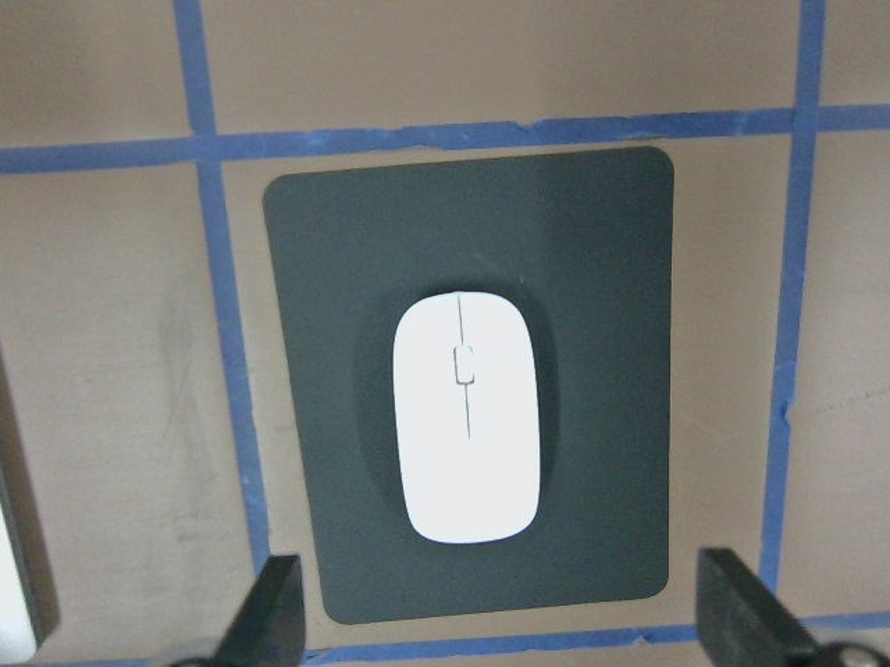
Estimate the distance between the fingertips and the mouse at pixel column 465, row 385.
Answer: 10.3cm
